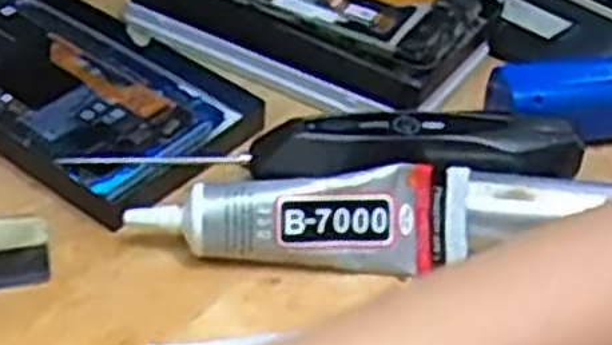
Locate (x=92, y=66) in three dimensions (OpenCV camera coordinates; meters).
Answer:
(-0.106, -0.053, 0.491)

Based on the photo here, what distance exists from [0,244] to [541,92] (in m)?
0.256

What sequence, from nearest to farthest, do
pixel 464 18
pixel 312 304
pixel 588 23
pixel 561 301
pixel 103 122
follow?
1. pixel 561 301
2. pixel 312 304
3. pixel 103 122
4. pixel 464 18
5. pixel 588 23

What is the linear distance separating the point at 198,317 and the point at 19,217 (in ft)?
0.318

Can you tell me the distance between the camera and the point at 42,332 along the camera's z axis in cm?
37.7

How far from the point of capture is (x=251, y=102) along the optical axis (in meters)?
0.483

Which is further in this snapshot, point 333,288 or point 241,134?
point 241,134

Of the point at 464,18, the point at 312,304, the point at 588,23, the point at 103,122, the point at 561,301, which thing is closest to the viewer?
the point at 561,301

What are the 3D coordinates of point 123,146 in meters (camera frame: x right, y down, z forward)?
(-0.082, -0.012, 0.445)

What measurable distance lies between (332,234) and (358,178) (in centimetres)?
2.5

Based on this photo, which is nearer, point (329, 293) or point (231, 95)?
point (329, 293)

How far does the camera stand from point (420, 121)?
433 millimetres

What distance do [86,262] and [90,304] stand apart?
0.024m

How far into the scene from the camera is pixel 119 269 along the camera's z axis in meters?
0.407

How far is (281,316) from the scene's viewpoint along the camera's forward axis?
1.286ft

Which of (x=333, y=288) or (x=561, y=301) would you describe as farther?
(x=333, y=288)

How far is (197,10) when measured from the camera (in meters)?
0.524

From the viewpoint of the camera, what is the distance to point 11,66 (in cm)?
48.7

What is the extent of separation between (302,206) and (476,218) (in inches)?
2.86

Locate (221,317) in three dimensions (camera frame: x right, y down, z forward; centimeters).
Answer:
(-3.3, 5.6, 38.6)

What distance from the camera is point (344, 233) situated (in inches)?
15.95

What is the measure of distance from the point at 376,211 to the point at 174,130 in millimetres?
109

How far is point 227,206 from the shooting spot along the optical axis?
0.395 m
